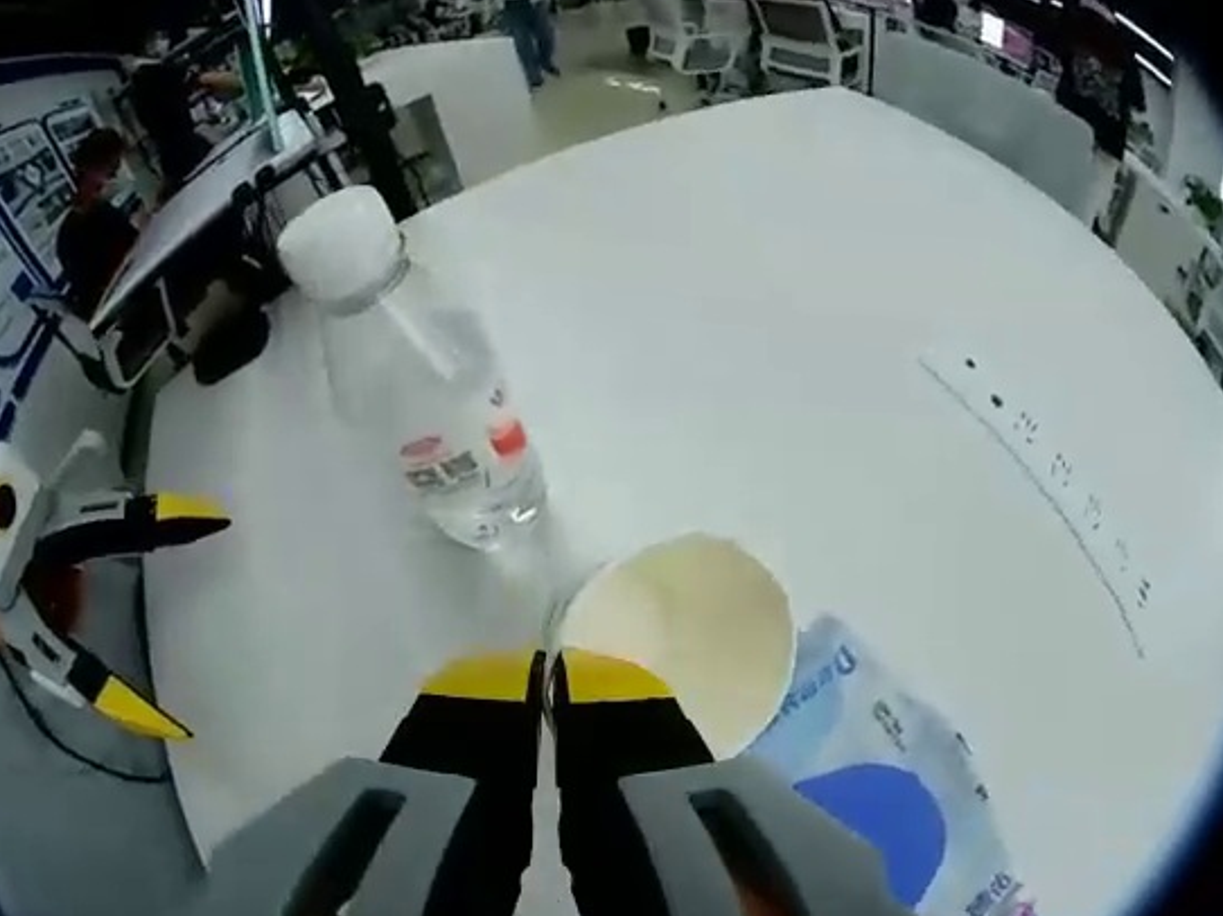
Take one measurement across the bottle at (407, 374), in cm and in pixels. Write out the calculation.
Real size ≈ 5.2 cm
Opposite edges: (348, 421), (478, 319)
Size in the image = √((478 − 348)² + (421 − 319)²) = 165 px
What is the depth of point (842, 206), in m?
0.345
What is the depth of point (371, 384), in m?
0.132
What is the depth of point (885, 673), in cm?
14.7
